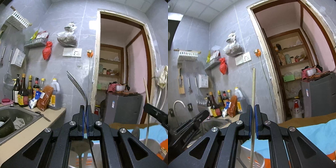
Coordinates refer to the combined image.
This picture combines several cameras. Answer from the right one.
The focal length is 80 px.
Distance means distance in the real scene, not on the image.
the spot at (254, 121) / the spot at (245, 121) distance ... 2.5 cm
the spot at (245, 121) depth from viewpoint ... 8.0 cm
lens-to-spot at (280, 77) distance ... 163.9 cm
